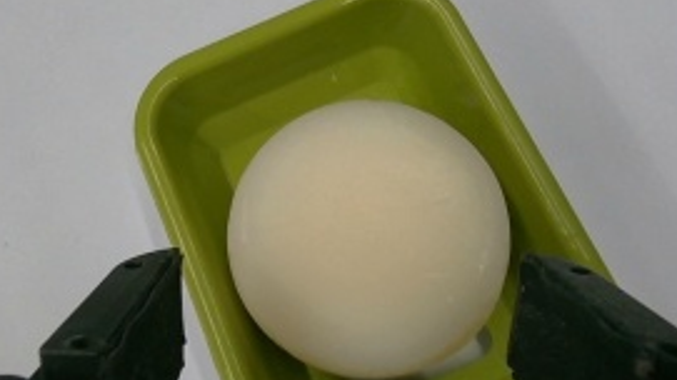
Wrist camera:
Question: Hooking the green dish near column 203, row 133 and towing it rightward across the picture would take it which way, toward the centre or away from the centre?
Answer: toward the centre

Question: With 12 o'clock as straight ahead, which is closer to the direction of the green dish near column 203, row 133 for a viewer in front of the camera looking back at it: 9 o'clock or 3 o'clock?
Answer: 3 o'clock

